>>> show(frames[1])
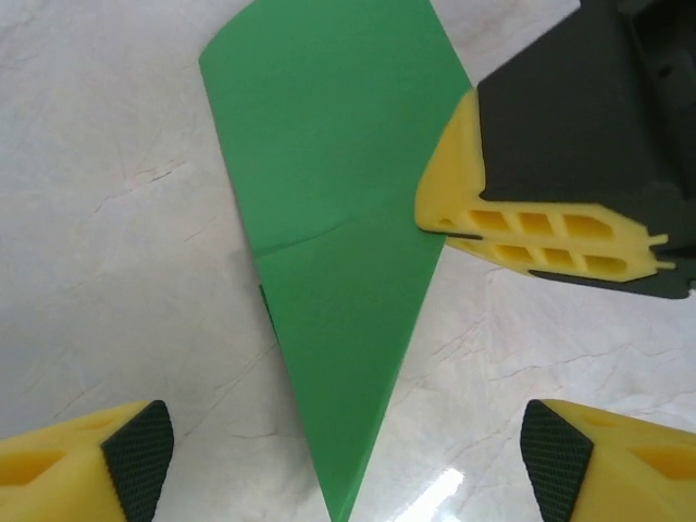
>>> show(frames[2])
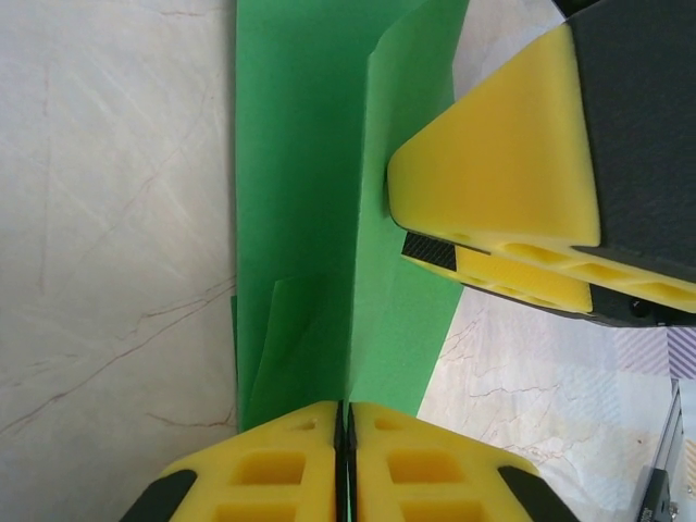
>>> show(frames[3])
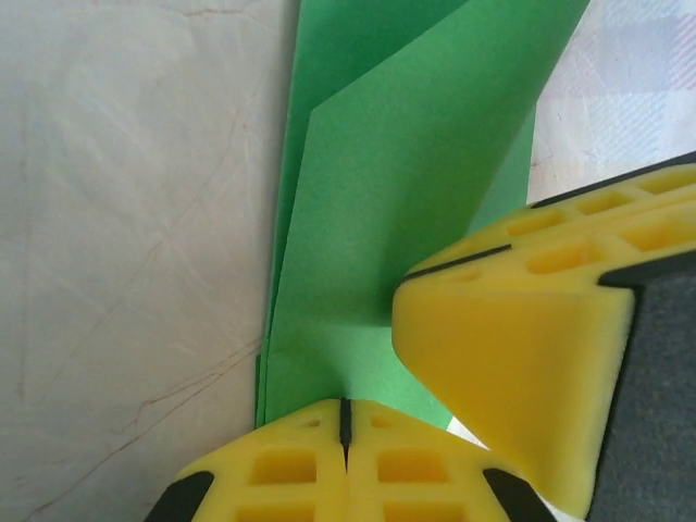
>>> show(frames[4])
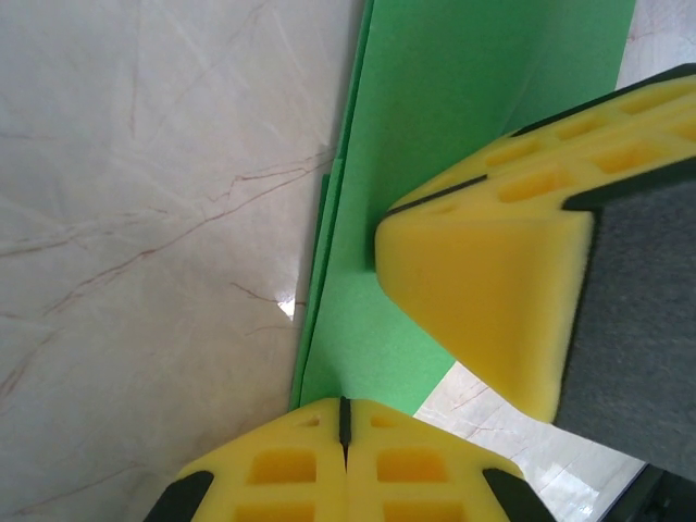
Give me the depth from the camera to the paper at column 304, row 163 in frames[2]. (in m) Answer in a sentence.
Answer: The distance between the camera and the paper at column 304, row 163 in frames[2] comes out to 0.101 m.
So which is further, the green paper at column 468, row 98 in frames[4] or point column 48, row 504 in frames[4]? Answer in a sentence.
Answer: Of the green paper at column 468, row 98 in frames[4] and point column 48, row 504 in frames[4], the more distant from the viewpoint is the green paper at column 468, row 98 in frames[4].
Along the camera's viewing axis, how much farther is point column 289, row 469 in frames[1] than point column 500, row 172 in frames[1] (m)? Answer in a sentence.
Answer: The offset in depth of point column 289, row 469 in frames[1] relative to point column 500, row 172 in frames[1] is 0.057 m.
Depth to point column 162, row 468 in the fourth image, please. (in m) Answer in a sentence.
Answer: The scene depth at point column 162, row 468 in the fourth image is 0.072 m.
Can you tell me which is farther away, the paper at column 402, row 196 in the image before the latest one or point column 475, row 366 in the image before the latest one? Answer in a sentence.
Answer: Ranking the paper at column 402, row 196 in the image before the latest one and point column 475, row 366 in the image before the latest one by depth, the farther comes out as the paper at column 402, row 196 in the image before the latest one.
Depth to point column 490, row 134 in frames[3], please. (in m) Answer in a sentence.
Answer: From where the picture was taken, point column 490, row 134 in frames[3] is about 0.100 m away.
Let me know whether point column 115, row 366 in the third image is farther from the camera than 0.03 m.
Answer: Yes.
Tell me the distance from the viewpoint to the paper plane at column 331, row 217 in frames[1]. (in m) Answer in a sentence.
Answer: The paper plane at column 331, row 217 in frames[1] appears at a camera distance of 0.161 m.
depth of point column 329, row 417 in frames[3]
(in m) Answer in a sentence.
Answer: The camera sees point column 329, row 417 in frames[3] at a depth of 0.080 m.
